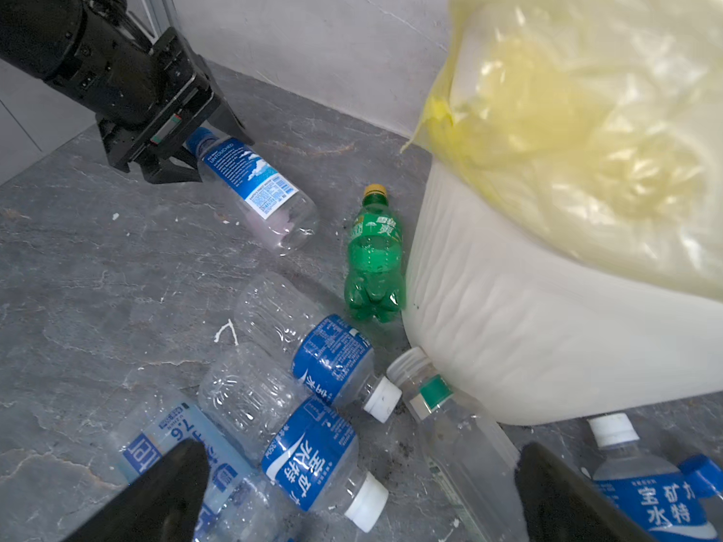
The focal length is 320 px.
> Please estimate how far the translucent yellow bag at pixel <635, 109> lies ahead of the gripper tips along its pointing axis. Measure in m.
To be level with the translucent yellow bag, the gripper must still advance 0.019 m.
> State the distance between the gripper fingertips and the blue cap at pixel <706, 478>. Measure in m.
Straight-line range from the fingertips to the blue cap at pixel <706, 478>: 0.353 m.
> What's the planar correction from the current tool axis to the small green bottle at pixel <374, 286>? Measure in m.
To center the small green bottle at pixel <374, 286> on the tool axis, the gripper moves 0.015 m right and 0.066 m down.
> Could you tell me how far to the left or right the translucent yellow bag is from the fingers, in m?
Seen from the wrist camera, the translucent yellow bag is offset from the fingertips by 0.063 m right.
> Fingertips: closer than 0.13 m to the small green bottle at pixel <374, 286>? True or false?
false
